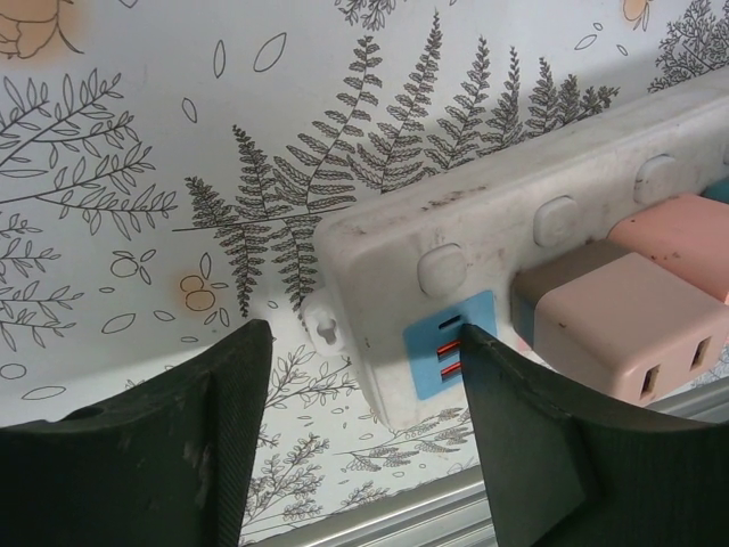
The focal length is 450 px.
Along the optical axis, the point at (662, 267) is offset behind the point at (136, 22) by 0.029 m.
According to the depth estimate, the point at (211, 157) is 0.126 m from the camera.
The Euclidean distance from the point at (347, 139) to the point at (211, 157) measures 0.041 m.
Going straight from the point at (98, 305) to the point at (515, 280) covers 0.130 m.
